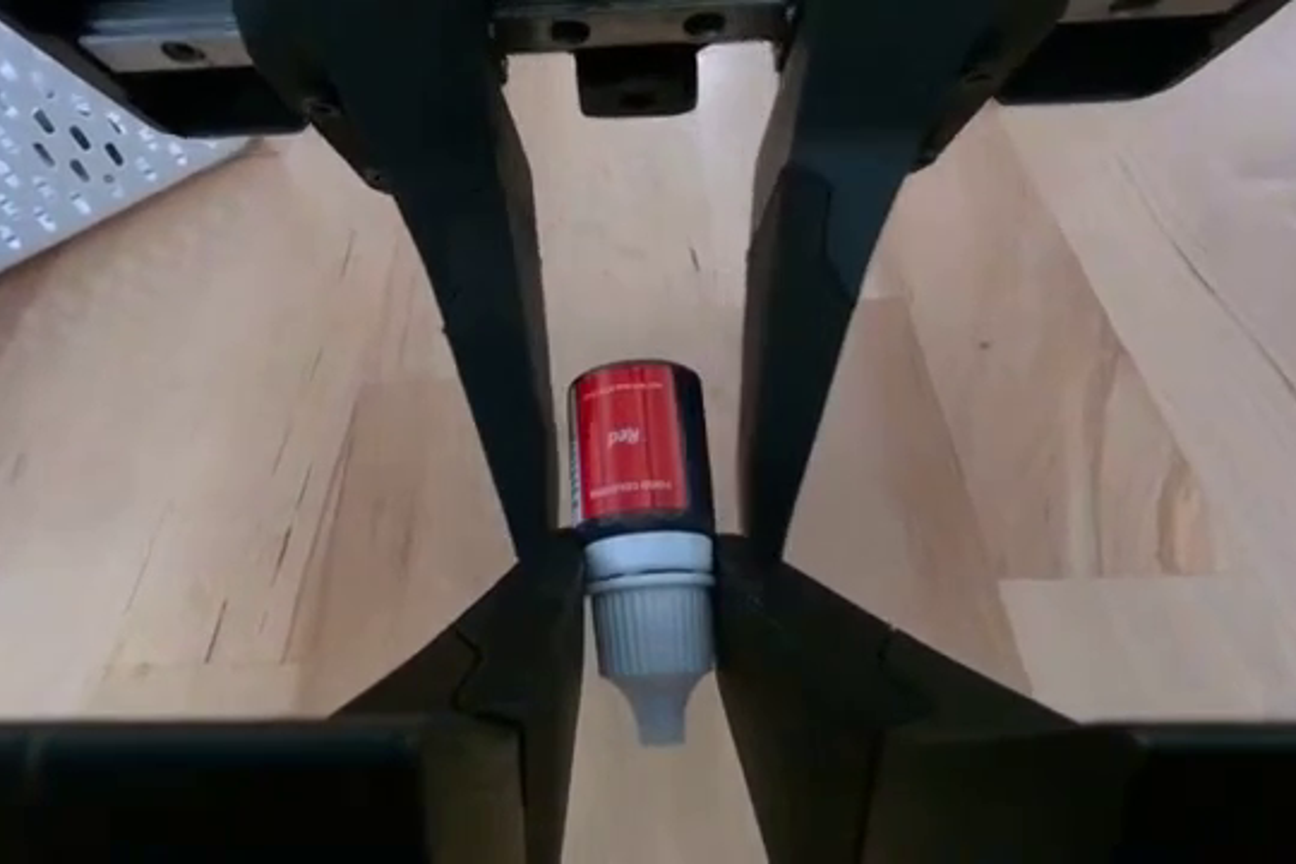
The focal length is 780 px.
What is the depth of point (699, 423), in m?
0.106
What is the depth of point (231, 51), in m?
0.118
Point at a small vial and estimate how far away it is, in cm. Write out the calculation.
Pixel: (644, 512)
Opposite edges: (632, 361), (659, 744)
Apparent size = √((659 - 632)² + (744 - 361)²) = 384 px
Physical size ≈ 4.9 cm
Depth = focal length × physical size / apparent size = 780 × 4.9 / 384 = 10.0 cm
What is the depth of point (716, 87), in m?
0.260
